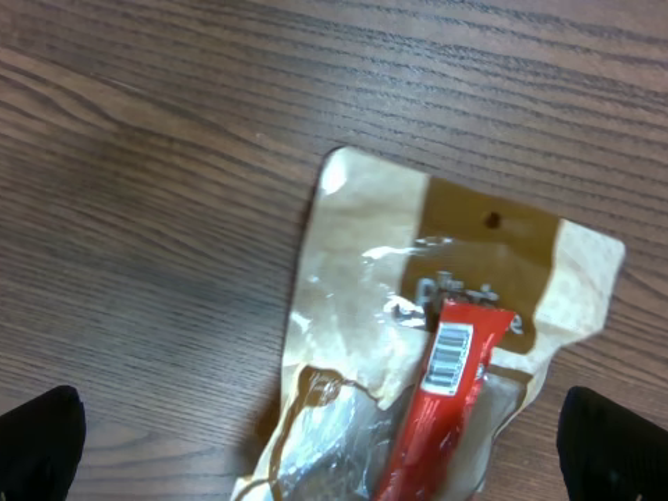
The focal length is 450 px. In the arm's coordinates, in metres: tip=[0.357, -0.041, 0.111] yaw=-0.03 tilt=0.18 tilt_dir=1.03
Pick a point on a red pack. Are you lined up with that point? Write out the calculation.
Red pack: at (472, 327)
Going straight down, the gripper lands at: (290, 247)
Offset right in the picture ≈ 0.077 m
Offset up in the picture ≈ -0.028 m
Picture right, in the arm's axes = (cos(yaw), sin(yaw)) = (cos(-0.03), sin(-0.03)) = (1.000, -0.030)
Picture up, in the arm's axes = (-sin(yaw), cos(yaw)) = (0.030, 1.000)
Move = offset right * picture right + offset up * picture up = 0.077 * (1.000, -0.030) + (-0.028) * (0.030, 1.000) = (0.076, -0.030) m
New position = tip + move = (0.357, -0.041) + (0.076, -0.030) = (0.433, -0.071) m
Distance to move = sqrt(0.076^2 + (-0.030)^2) = 0.082 m
Lined up (within 0.02 m)? 0.082 >= 0.02, so no
